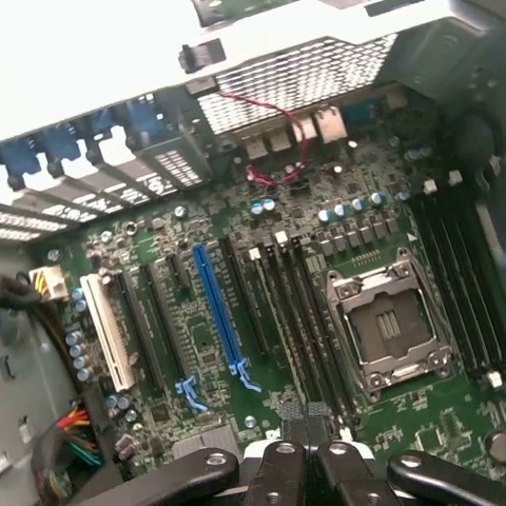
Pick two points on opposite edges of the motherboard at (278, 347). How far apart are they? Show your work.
Actual span ≈ 30.7 cm
Endpoints: (108, 408), (494, 270)
Apparent span = √((494 − 108)² + (408 − 270)²) = 410 px
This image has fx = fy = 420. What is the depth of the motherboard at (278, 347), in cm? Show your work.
Depth = focal length × actual span / apparent span = 420 × 30.7 / 410 = 31.4 cm
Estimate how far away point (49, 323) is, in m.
0.30
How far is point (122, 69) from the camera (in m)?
0.17
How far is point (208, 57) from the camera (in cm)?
16.6
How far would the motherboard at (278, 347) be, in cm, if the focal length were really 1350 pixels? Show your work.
Depth = focal length × actual span / apparent span = 1350 × 30.7 / 410 = 101.1 cm
